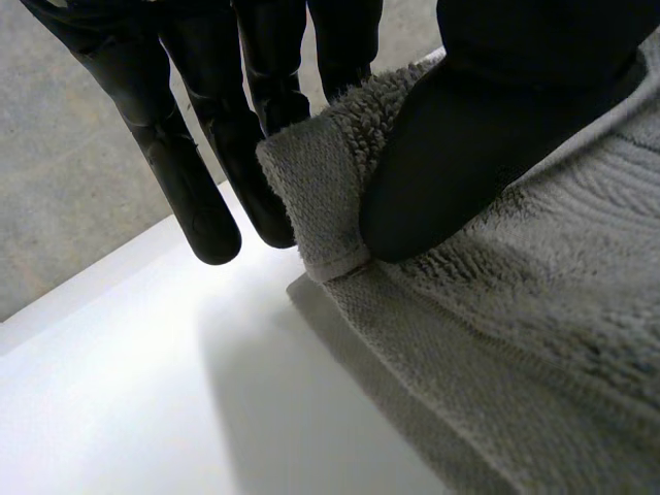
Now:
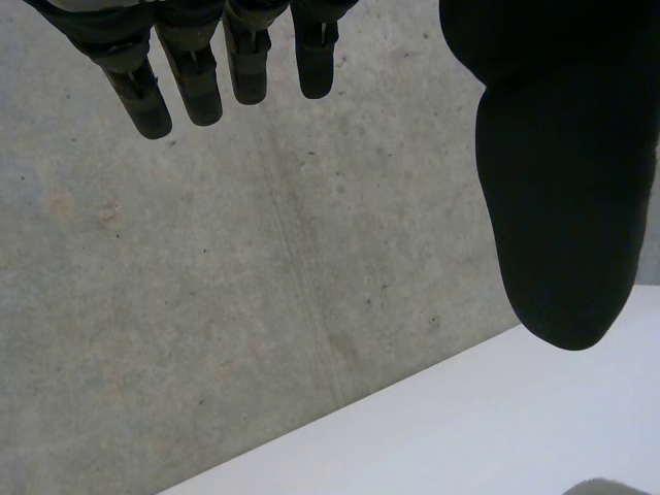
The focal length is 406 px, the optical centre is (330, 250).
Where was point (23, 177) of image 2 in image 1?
out of view
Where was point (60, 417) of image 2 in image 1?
out of view
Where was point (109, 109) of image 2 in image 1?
out of view
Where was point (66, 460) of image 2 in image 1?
out of view
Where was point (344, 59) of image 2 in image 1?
out of view
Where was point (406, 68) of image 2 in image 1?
out of view
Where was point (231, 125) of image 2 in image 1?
out of view
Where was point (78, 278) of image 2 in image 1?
out of view
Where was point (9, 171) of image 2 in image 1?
out of view
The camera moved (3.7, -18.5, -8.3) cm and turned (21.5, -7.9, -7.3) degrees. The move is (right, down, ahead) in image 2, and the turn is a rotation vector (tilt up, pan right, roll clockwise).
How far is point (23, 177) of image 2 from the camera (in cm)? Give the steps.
In image 1: out of view, so can't triangulate
Depth ≈ 55.9 cm
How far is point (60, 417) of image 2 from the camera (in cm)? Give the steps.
In image 1: out of view, so can't triangulate
Depth ≈ 55.9 cm
